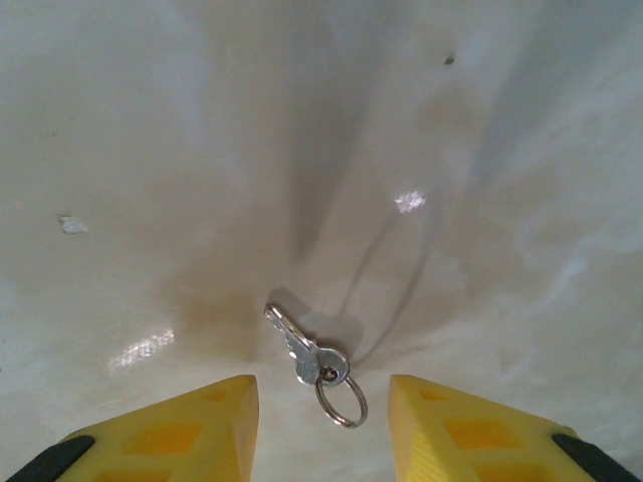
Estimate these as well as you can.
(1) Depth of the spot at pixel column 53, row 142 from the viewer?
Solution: 7.2 centimeters
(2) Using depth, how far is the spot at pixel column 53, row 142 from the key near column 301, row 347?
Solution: 6.9 centimeters
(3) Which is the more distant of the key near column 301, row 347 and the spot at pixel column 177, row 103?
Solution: The key near column 301, row 347
